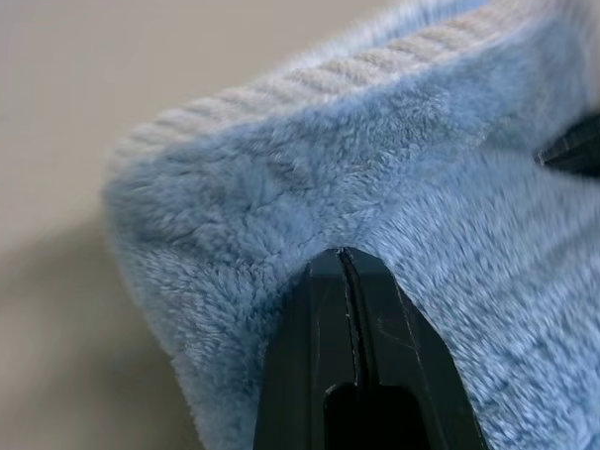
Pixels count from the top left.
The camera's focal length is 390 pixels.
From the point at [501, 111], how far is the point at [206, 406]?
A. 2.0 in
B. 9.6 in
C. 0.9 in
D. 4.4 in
D
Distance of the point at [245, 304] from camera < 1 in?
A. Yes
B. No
B
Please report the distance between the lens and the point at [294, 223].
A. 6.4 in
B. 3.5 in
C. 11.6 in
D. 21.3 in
B
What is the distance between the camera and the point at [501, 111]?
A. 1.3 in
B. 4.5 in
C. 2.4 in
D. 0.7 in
B
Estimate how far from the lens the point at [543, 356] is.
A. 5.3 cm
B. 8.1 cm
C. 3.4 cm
B
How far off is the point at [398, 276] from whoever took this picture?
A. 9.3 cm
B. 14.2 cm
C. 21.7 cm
A
